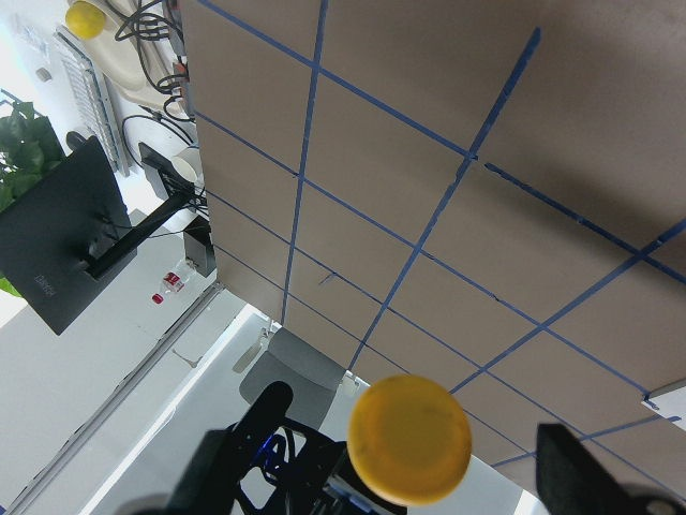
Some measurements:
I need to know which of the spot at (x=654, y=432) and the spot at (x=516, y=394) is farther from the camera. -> the spot at (x=516, y=394)
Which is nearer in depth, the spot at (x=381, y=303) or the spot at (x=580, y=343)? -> the spot at (x=580, y=343)
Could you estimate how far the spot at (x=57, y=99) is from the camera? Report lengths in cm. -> 137.6 cm
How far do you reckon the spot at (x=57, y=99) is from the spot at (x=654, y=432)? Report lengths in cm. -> 160.9 cm
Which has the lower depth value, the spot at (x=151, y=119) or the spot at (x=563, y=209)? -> the spot at (x=563, y=209)
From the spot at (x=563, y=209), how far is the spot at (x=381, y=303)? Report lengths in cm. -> 50.2 cm
